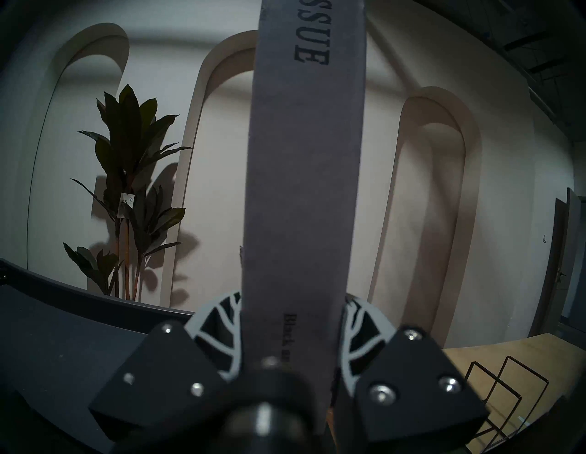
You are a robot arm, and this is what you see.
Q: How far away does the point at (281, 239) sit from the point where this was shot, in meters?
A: 0.084 m
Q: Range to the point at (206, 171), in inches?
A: 56.4 in
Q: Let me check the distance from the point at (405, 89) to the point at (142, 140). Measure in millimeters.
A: 1633 mm
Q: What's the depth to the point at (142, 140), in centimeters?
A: 98.3 cm
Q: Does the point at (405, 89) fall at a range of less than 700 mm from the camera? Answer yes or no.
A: No
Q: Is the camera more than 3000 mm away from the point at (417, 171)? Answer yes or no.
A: No
